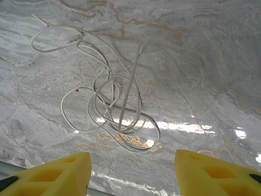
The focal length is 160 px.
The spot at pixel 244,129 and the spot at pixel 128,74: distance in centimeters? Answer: 11.3
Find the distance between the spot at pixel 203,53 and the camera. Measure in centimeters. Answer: 13.1
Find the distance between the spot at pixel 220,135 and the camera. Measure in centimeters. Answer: 14.1
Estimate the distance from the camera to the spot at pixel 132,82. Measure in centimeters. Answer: 15.9
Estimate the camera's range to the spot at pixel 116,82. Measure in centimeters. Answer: 16.6
